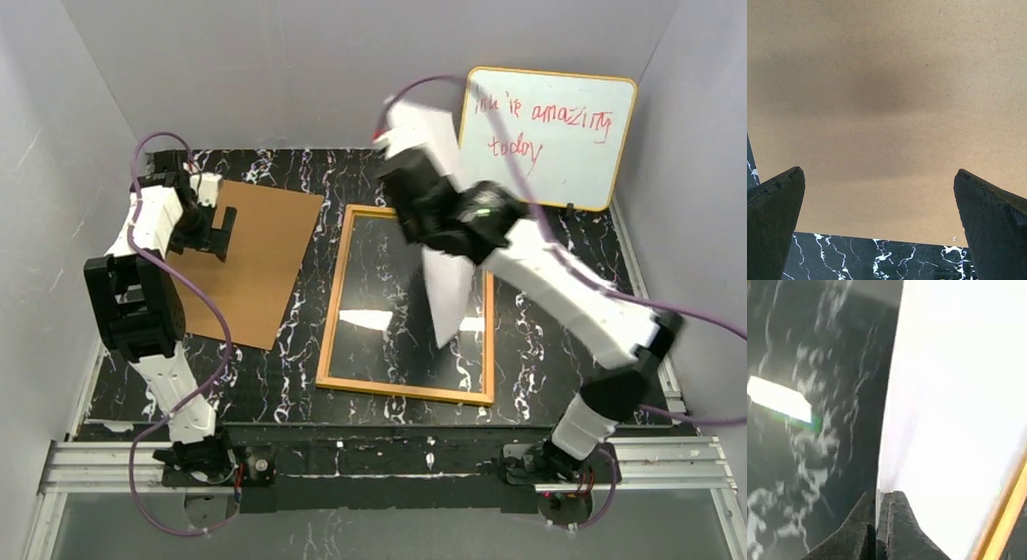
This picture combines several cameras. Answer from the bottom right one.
Prompt: Which is closer to the camera if you compare the spot at x=825, y=378 and the spot at x=885, y=555?
A: the spot at x=825, y=378 B: the spot at x=885, y=555
Response: B

Prompt: What is the distance between the camera and the spot at x=805, y=332?
A: 23.6 cm B: 44.3 cm
Response: B

Prompt: Given 100 cm, is the spot at x=866, y=296 nearer the camera than that?
A: No B: Yes
Response: B

Prompt: Tell me how far into the scene the spot at x=748, y=303 sits, measured from the camera.
A: 43.5 cm B: 29.7 cm
Response: A

Prompt: Give me the depth of the spot at x=802, y=390.
A: 26.1 cm B: 15.5 cm C: 43.9 cm D: 73.7 cm
Response: C

